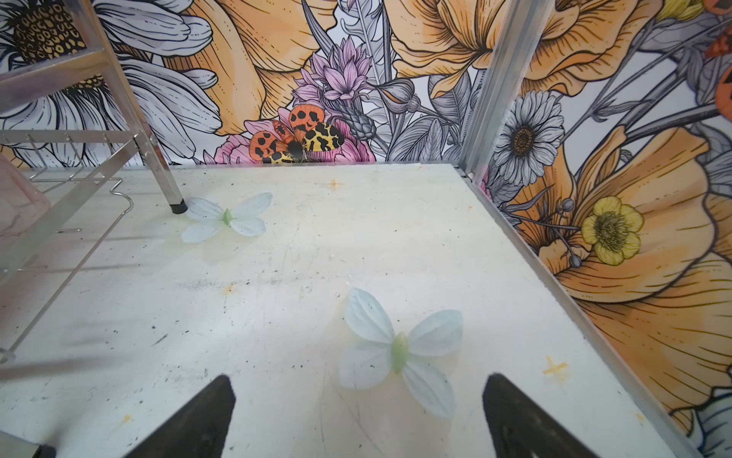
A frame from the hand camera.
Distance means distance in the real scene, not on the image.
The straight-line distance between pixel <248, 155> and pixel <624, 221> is 49.2 centimetres.
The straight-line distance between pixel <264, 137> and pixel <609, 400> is 48.3 centimetres.
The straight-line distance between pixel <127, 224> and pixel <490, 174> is 52.5 centimetres.
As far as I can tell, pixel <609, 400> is 19.2 centimetres from the camera.
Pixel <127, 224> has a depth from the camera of 28.9 centimetres.
